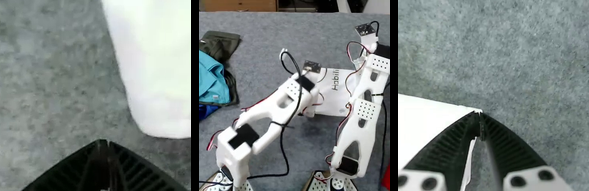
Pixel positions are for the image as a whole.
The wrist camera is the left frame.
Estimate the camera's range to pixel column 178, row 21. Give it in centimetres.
Maybe 13.4 centimetres.
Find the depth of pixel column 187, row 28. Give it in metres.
Roughly 0.135 metres from the viewpoint.
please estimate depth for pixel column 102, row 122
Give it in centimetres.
Around 15.8 centimetres.
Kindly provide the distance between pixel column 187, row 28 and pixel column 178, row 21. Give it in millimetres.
approx 5 millimetres
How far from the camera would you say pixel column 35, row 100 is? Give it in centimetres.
It's about 15.6 centimetres away.
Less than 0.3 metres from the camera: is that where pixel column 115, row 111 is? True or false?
true
